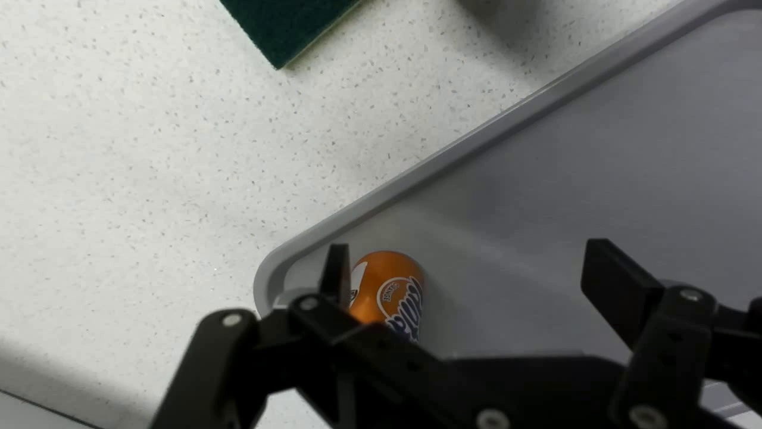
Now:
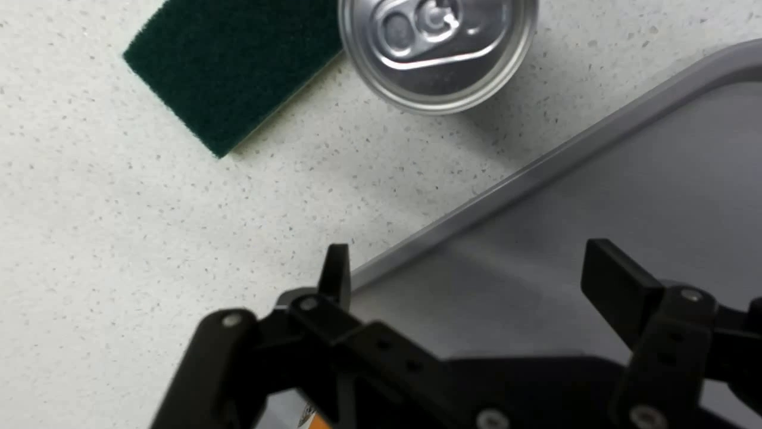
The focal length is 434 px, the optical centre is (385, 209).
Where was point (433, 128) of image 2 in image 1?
[469, 49]
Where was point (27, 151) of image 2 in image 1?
[97, 63]
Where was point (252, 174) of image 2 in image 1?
[302, 90]
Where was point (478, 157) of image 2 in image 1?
[508, 77]
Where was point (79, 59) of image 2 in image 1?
out of view
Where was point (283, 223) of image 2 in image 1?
[326, 138]
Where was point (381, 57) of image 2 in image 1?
out of view
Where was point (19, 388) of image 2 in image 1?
[69, 297]
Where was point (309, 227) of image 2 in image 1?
[350, 142]
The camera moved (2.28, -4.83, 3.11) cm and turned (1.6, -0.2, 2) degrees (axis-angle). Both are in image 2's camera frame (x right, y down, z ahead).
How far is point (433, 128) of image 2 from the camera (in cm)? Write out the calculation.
Match in image 1: (469, 49)
Lens distortion: small
Without the rotation = (469, 49) rotated by (-1.6, 0.2, -2) degrees = (464, 60)
Parallax in y = 60 - 128 = -68 px
Pixels from centre = 60 - 209 = -149 px
Depth = (focal length × move down - pixels from centre × move ahead) / parallax = (434 × (-4.83) - (-149) × 3.11) / (-68) = (-2096.22 - (-463.39)) / (-68) = -1632.83 / (-68) = 24.0 cm
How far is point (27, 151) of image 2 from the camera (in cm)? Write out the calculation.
Match in image 1: (97, 63)
Lens distortion: small
Without the rotation = (97, 63) rotated by (-1.6, 0.2, -2) degrees = (97, 87)
Parallax in x = 97 - 27 = 70 px
Pixels from centre = 97 - 385 = -288 px
Depth = (focal length × move right - pixels from centre × move ahead) / parallax = (434 × 2.28 - (-288) × 3.11) / 70 = (989.52 - (-895.68)) / 70 = 1885.2 / 70 = 26.9 cm
